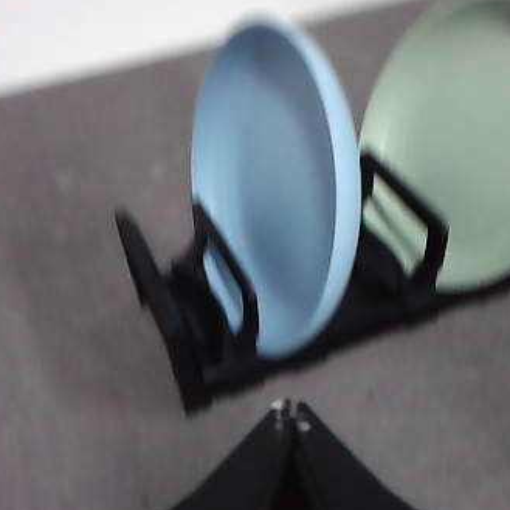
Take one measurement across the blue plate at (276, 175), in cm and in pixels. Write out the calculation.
Physical size ≈ 18.7 cm
Edges: (263, 20), (289, 352)
Size in the image = sqrt((289 - 263)^2 + (352 - 20)^2) = 333 px
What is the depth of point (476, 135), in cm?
49.0
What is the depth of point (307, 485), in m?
0.099
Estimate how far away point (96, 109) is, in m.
0.690
